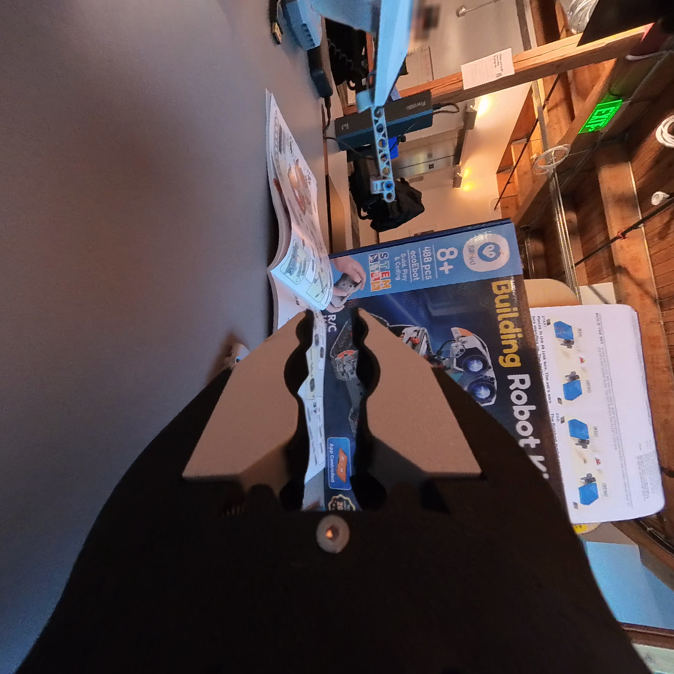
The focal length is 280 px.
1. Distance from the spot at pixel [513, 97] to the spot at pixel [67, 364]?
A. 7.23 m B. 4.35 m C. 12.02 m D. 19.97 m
A
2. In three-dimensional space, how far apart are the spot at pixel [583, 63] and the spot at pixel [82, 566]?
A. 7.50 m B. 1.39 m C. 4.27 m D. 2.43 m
C
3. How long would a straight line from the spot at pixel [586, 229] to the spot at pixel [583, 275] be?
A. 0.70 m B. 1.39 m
A
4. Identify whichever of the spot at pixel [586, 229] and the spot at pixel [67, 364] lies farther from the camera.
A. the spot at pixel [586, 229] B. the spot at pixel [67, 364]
A
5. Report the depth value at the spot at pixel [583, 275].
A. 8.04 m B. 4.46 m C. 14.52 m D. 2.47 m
B
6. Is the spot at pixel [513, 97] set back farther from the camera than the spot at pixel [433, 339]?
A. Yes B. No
A
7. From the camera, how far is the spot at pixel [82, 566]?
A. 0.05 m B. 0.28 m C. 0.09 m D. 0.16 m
A
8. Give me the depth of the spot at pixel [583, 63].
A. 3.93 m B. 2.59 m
B
